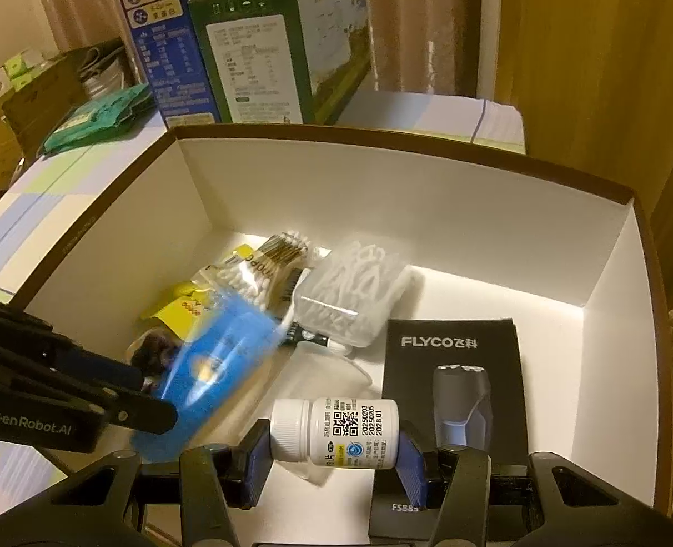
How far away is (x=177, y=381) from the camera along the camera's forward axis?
0.765 feet

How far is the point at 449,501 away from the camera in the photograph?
0.221ft

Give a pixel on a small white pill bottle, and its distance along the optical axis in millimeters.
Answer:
(340, 432), 124 millimeters

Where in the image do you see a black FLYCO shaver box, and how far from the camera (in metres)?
[451, 385], 0.207 metres

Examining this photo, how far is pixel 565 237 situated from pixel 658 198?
1.511ft

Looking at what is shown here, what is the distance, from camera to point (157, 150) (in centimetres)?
29.4

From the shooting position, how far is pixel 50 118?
42.73 inches

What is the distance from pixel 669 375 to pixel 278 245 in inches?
10.35

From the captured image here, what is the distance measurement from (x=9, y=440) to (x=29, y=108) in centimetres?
136.5

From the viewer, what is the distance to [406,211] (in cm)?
28.6

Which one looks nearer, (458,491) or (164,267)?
(458,491)

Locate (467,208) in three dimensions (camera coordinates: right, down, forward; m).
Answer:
(0.086, -0.044, 0.262)

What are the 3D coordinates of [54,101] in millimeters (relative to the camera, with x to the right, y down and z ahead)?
(-940, -622, 1083)

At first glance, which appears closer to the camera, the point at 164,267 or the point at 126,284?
the point at 126,284

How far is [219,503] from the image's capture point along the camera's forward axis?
0.067 meters

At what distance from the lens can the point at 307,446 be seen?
4.90 inches

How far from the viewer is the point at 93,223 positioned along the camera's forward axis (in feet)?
0.819

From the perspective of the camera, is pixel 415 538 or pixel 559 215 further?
pixel 559 215

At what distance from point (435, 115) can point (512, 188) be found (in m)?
0.303
